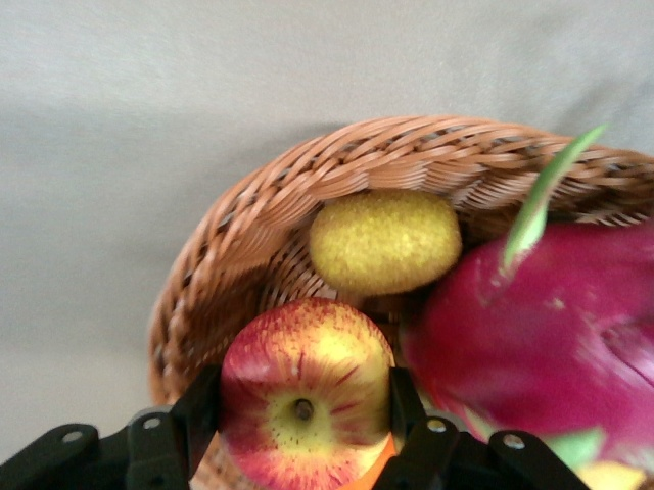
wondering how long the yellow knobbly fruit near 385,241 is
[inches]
Lengthwise, the yellow knobbly fruit near 385,241 comes in at around 2.5 in.
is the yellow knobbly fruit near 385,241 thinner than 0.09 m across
Yes
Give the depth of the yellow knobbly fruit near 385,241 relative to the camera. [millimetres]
The estimated depth of the yellow knobbly fruit near 385,241 from the camera is 158 mm.
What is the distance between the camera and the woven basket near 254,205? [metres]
Relative to the camera, the woven basket near 254,205 sits at a depth of 0.152 m.
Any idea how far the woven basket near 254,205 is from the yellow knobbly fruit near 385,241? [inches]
The woven basket near 254,205 and the yellow knobbly fruit near 385,241 are 2.1 in apart.
